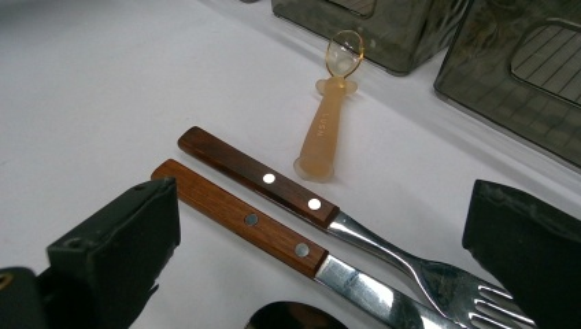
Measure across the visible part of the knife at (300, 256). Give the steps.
True span ≈ 1.3 cm
Edge pixels: (294, 268), (310, 241)
Apparent span = √((310 - 294)² + (268 - 241)²) = 31 px
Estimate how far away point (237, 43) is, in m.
0.251
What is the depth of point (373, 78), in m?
0.213
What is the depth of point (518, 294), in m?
0.073
